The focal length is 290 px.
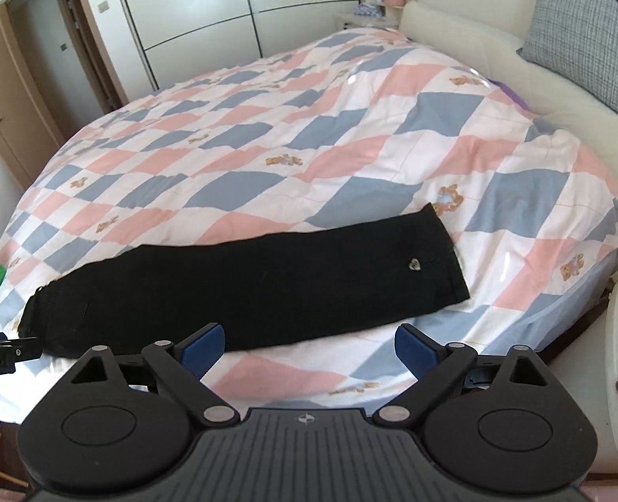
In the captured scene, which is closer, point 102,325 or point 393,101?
point 102,325

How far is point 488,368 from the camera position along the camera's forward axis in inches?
2.91

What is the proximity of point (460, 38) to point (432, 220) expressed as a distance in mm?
858

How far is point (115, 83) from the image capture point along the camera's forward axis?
1.614m

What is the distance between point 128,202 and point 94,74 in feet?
9.901

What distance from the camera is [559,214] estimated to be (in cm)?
32.4

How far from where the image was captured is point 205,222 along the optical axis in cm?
51.1

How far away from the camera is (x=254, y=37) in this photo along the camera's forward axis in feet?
5.560

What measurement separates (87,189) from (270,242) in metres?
0.720

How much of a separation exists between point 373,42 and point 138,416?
3.719ft

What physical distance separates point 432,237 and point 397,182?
0.143 meters

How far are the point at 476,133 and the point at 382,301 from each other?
0.365m

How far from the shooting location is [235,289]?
1.330ft

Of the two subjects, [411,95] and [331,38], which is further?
[331,38]

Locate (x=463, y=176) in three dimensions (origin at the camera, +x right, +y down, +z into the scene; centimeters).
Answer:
(24.7, -12.2, 42.0)

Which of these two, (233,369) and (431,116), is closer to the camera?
(233,369)

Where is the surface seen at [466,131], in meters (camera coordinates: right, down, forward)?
(0.293, -0.226, 0.462)

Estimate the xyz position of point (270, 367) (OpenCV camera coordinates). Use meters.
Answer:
(-0.049, 0.147, 0.352)

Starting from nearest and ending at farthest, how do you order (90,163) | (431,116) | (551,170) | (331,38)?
(551,170) → (431,116) → (90,163) → (331,38)

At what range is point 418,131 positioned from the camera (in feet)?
1.645

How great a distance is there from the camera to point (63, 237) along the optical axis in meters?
0.612

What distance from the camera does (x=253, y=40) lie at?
170.7cm

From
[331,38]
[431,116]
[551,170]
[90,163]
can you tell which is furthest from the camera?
[331,38]
